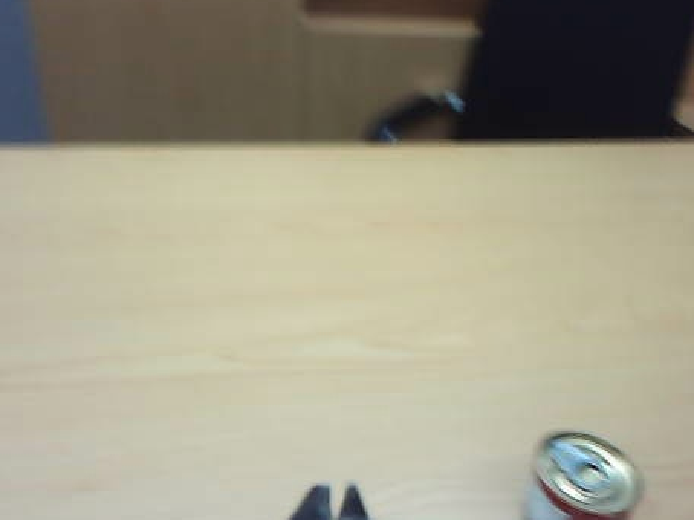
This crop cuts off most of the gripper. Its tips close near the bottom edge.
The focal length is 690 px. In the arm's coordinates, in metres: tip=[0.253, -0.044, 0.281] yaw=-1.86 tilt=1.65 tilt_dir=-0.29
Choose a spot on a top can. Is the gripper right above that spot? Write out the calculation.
Top can: pixel (581, 470)
Where the gripper would land: below the image
Offset right in the image ≈ 0.114 m
Offset up in the image ≈ 0.214 m
Image right, in the arm's axes = (cos(yaw), sin(yaw)) = (cos(-1.86), sin(-1.86)) = (-0.285, -0.958)
Image up, in the arm's axes = (-sin(yaw), cos(yaw)) = (0.958, -0.285)
Move = offset right × image right + offset up × image up = 0.114 × (-0.285, -0.958) + 0.214 × (0.958, -0.285) = (0.173, -0.170) m
New position = tip + move = (0.253, -0.044) + (0.173, -0.170) = (0.426, -0.214) m
Distance to move = √(0.173² + (-0.170)²) = 0.243 m
Lined up (within 0.02 m)? 0.243 ≥ 0.02, so no
